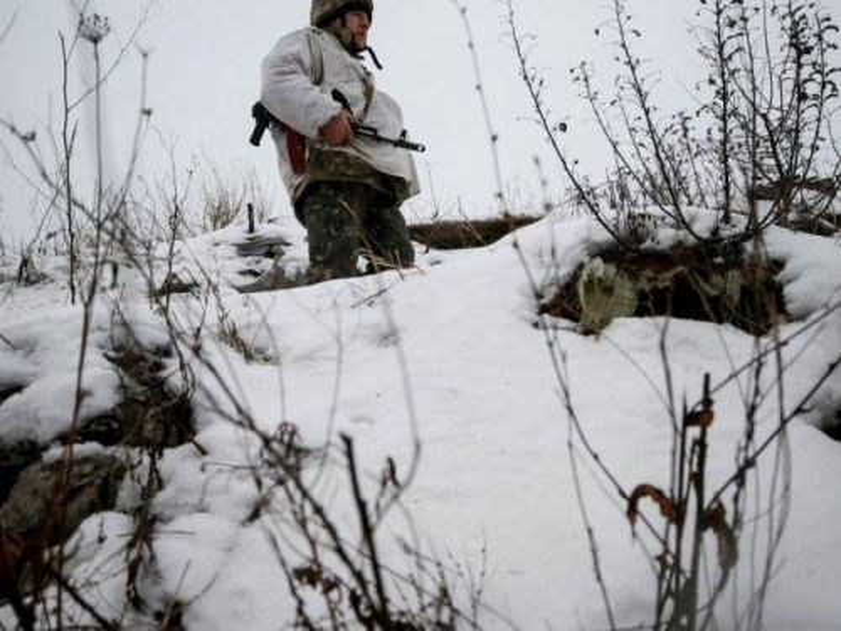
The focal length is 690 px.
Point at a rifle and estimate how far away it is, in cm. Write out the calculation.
Location: (298, 138)
Edges: (254, 121), (424, 147)
Size in pixels = √((424 − 254)² + (147 − 121)²) = 172 px
True size ≈ 74.3 cm
Depth = focal length × true size / size in pixels = 690 × 74.3 / 172 = 298.1 cm
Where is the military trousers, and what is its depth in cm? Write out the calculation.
Location: (352, 229)
Edges: (300, 211), (412, 251)
Size in pixels = √((412 − 300)² + (251 − 211)²) = 119 px
True size ≈ 51.0 cm
Depth = focal length × true size / size in pixels = 690 × 51.0 / 119 = 295.7 cm
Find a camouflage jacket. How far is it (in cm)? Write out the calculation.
Location: (315, 106)
Edges: (278, 42), (401, 199)
Size in pixels = √((401 − 278)² + (199 − 42)²) = 199 px
True size ≈ 85.0 cm
Depth = focal length × true size / size in pixels = 690 × 85.0 / 199 = 294.7 cm
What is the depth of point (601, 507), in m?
1.597
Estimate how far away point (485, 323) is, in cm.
229.1
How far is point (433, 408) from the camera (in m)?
1.948
